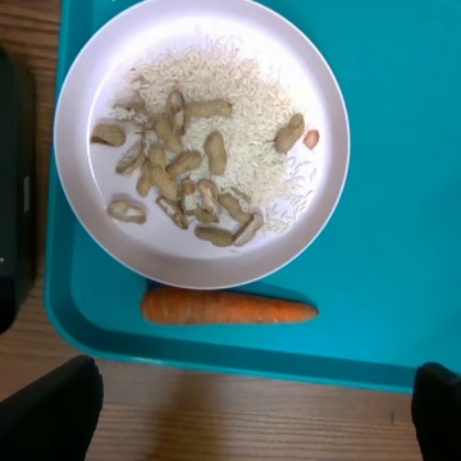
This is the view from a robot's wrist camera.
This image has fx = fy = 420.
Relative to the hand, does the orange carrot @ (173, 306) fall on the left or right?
Looks like left.

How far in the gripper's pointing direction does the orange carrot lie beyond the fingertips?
Roughly 163mm ahead of the tips.

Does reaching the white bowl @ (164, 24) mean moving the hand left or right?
That's left.

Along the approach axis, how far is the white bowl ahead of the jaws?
Around 211mm to go.

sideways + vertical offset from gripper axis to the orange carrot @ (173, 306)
Go 58mm to the left and 100mm down.

